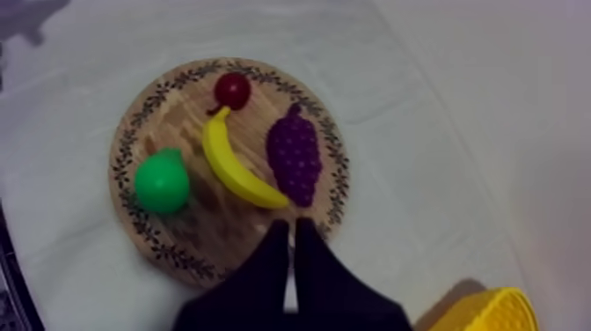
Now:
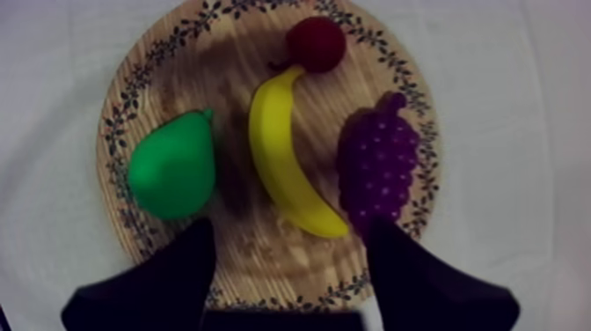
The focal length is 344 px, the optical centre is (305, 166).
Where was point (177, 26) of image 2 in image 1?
[145, 102]
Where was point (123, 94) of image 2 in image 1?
[121, 149]
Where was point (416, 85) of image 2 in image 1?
[308, 98]
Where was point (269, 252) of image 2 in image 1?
[239, 231]
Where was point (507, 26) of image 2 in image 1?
[373, 38]
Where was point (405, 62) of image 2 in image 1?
[295, 85]
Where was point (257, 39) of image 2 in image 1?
[196, 99]
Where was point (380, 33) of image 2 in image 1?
[273, 72]
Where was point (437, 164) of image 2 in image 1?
[341, 144]
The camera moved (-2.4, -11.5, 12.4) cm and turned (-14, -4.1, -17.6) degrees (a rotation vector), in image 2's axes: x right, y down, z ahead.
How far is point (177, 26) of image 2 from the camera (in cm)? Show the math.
In image 1: (145, 102)
Lens distortion: too large to triangulate
Estimated depth ~ 24.9 cm
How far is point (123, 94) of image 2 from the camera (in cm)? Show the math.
In image 1: (121, 149)
Lens distortion: too large to triangulate
Estimated depth ~ 23.8 cm
